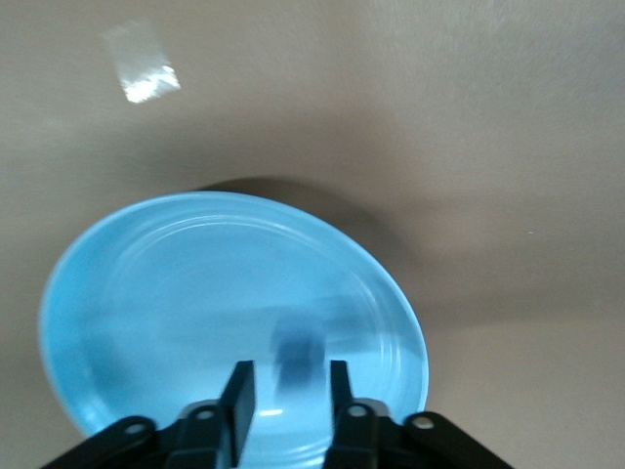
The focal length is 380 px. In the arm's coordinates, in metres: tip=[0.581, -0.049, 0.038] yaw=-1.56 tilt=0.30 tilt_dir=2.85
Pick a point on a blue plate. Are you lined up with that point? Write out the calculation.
Blue plate: pixel (189, 283)
Where the gripper would land: (302, 328)
Gap right in the image: about -0.058 m
Gap up in the image: about 0.026 m
Image right, in the arm's axes = (cos(yaw), sin(yaw)) = (cos(-1.56), sin(-1.56)) = (0.011, -1.000)
Image up, in the arm's axes = (-sin(yaw), cos(yaw)) = (1.000, 0.011)
Move = gap right * image right + gap up * image up = -0.058 * (0.011, -1.000) + 0.026 * (1.000, 0.011) = (0.025, 0.058) m
Goal = tip + move = (0.581, -0.049) + (0.025, 0.058) = (0.606, 0.009) m
Length of the move = sqrt(0.025^2 + 0.058^2) = 0.063 m
Lined up (within 0.02 m)? 0.063 >= 0.02, so no
